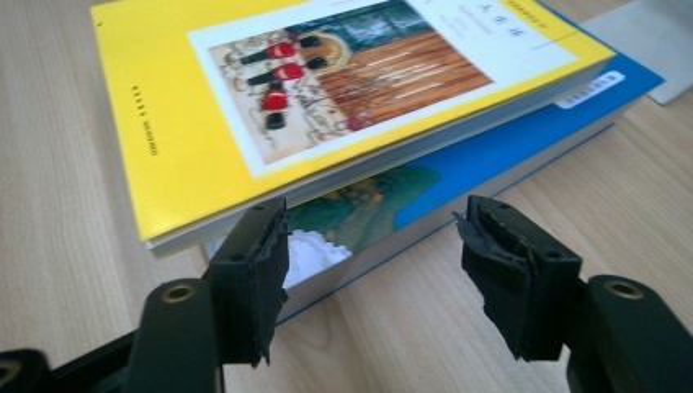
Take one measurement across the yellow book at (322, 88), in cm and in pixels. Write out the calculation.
Actual span ~ 22.0 cm
Endpoints: (118, 132), (580, 33)
Span in pixels = sqrt((580 - 118)**2 + (132 - 33)**2) = 472 px
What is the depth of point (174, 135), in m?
0.139
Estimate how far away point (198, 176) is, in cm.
13.0
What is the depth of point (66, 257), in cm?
16.3
